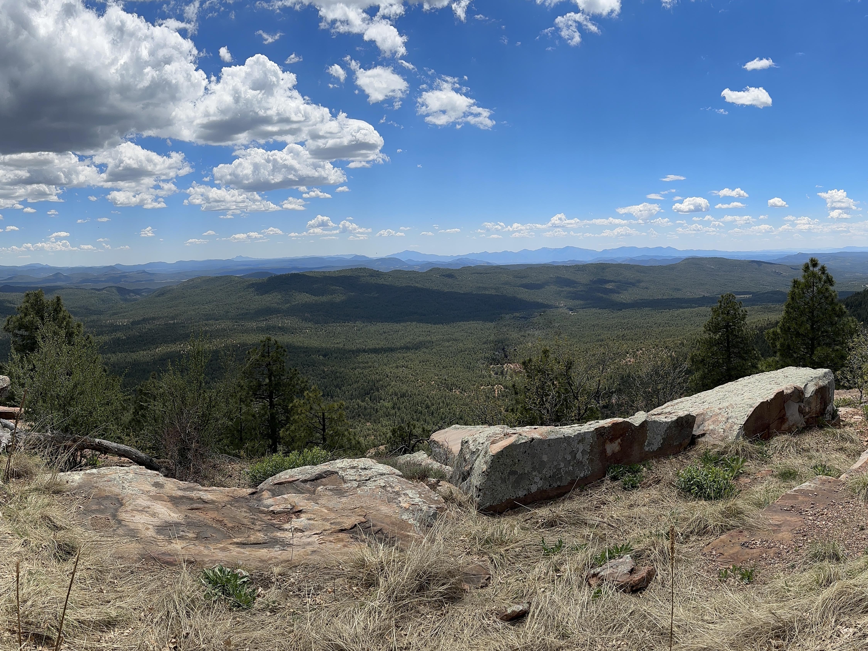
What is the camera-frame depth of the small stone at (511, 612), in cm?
488.3
